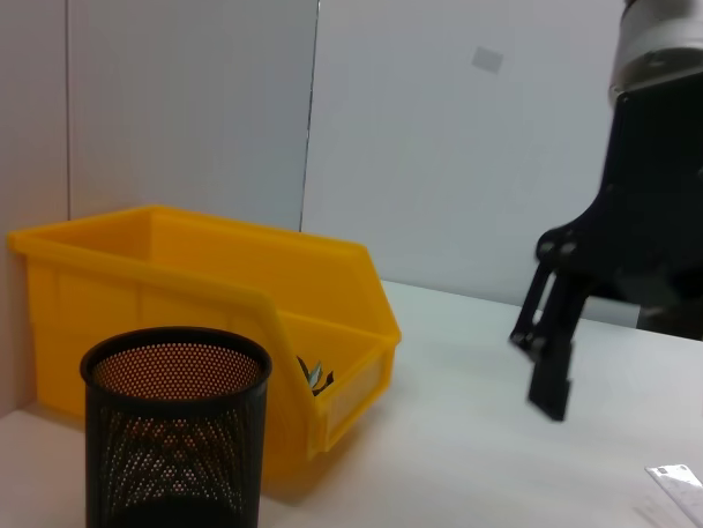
What distance separates pixel 182,419 from the camera? I need it in meters.

Around 0.279 metres

Checking: how far is pixel 111,68 from my camera right now? I need it in meters.

Around 0.494 metres

Does pixel 582,358 or pixel 91,80 sit farther from the camera?

Pixel 582,358

For this image, determine the depth of pixel 141,317. I need it in meters.

Around 0.407 metres

